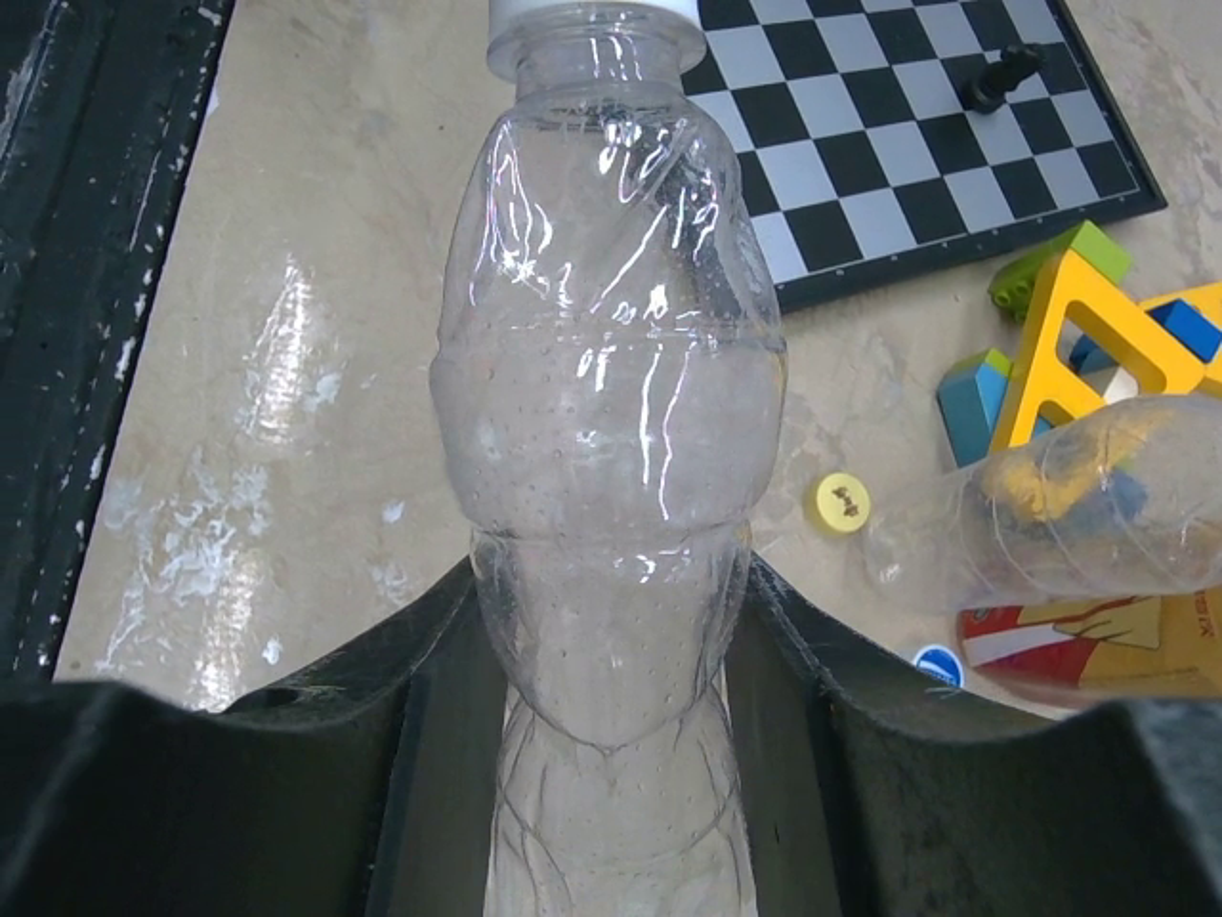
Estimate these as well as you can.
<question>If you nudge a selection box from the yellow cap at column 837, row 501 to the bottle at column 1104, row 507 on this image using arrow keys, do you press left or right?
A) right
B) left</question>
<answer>A</answer>
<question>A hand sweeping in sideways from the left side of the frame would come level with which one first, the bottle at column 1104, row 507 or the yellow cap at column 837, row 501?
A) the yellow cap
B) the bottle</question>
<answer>A</answer>
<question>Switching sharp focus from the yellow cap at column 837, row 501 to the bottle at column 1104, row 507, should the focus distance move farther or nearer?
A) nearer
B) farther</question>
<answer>A</answer>
